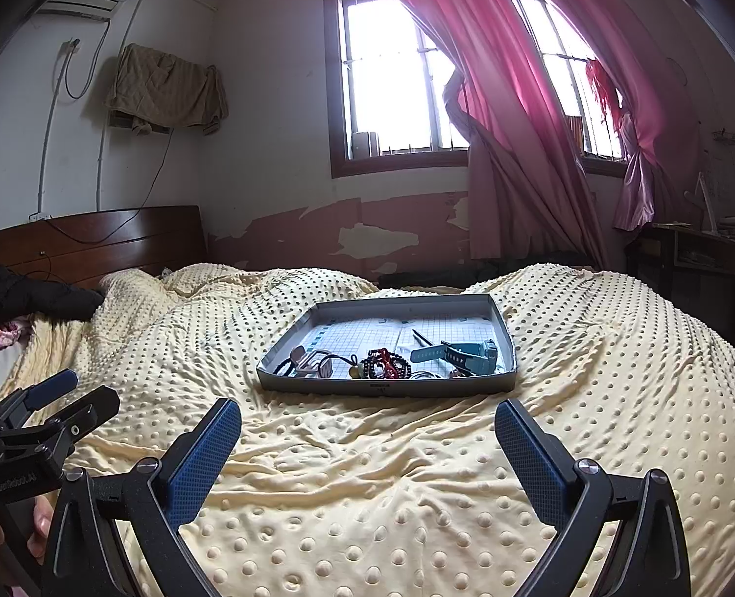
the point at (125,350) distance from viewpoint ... 16.0 in
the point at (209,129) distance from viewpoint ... 57.7 in
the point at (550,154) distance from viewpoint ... 37.8 in
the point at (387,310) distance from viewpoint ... 22.6 in
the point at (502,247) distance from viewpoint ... 46.0 in
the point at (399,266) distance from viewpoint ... 54.9 in
